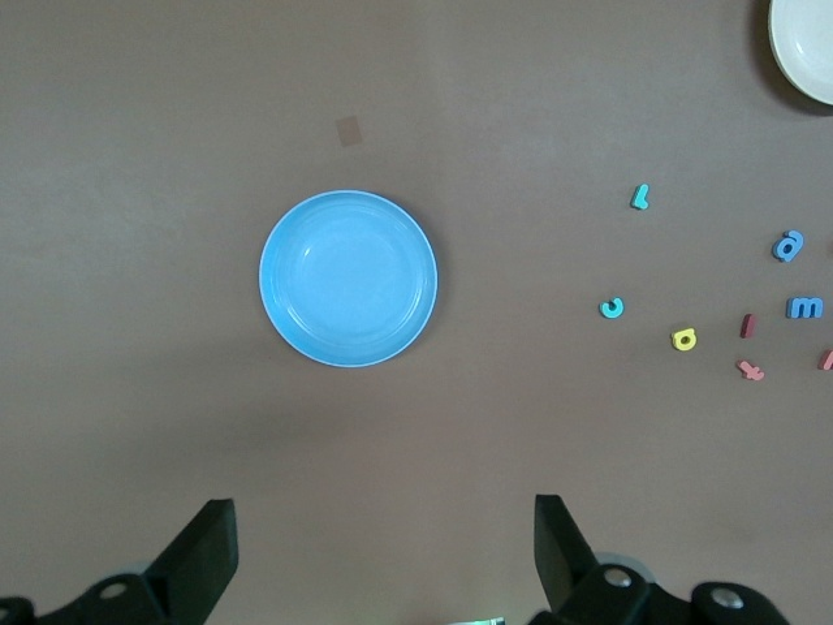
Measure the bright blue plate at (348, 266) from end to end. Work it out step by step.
True size ≈ 19.7 cm
Endpoints: (285, 215), (411, 341)
Size in pixels = sqrt((411 - 285)^2 + (341 - 215)^2) = 178 px
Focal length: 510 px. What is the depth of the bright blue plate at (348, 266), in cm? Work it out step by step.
Depth = focal length * true size / size in pixels = 510 * 19.7 / 178 = 56.4 cm
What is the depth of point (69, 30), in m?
0.530
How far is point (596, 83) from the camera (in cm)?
54.8
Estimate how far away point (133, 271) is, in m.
0.577
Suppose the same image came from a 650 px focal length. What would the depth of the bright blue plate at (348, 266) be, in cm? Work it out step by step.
Depth = focal length * true size / size in pixels = 650 * 19.7 / 178 = 71.9 cm
